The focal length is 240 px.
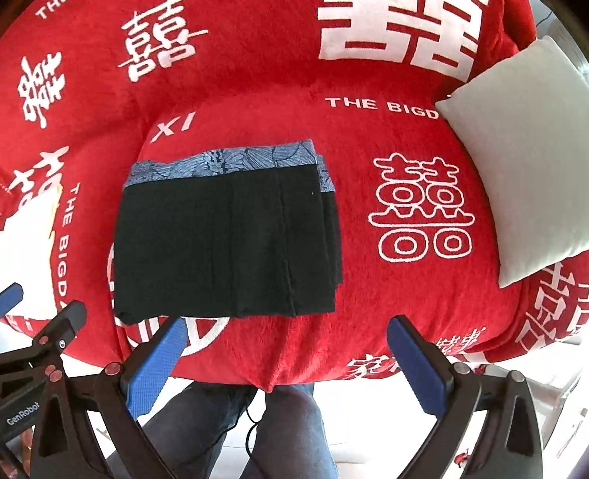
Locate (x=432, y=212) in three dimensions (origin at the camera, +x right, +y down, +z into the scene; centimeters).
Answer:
(20.6, -4.1, 31.1)

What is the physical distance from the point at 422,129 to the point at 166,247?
44.8cm

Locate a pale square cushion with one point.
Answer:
(524, 160)

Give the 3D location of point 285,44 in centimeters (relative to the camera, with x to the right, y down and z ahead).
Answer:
(-1.1, -32.0, 29.4)

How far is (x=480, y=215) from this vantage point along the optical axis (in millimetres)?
310

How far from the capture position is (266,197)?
25.0 cm

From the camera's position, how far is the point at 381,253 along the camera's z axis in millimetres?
299

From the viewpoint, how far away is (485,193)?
32.0 cm

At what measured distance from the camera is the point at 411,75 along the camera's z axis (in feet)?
1.129

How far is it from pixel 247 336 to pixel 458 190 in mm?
395

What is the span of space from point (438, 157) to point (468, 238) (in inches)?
5.78

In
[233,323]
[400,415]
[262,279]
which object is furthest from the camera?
[400,415]

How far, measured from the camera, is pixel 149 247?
24.1 cm

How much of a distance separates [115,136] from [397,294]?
634mm

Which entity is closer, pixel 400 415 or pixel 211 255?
pixel 211 255

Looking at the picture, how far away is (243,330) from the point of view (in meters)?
0.289

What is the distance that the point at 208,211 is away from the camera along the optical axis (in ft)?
0.822

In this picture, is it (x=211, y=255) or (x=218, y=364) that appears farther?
(x=218, y=364)
